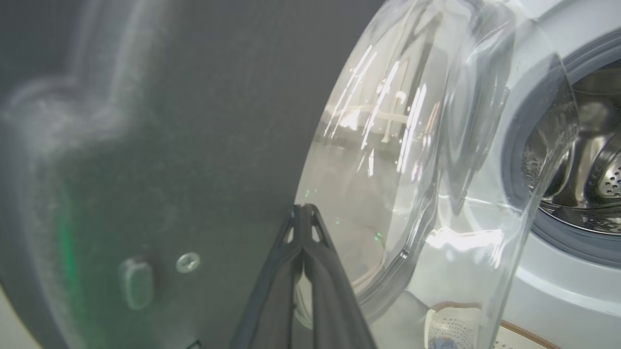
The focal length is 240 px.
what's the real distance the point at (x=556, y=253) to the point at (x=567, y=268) 2.9 cm
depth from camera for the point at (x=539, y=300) 38.9 cm
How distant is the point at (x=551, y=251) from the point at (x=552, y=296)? 8.2 cm
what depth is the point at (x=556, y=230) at 35.4 cm
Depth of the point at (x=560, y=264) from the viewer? 36.1 cm
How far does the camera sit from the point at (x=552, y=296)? 37.5 cm
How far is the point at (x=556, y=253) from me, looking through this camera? 36.1 cm
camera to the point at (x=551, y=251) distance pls 36.5 cm
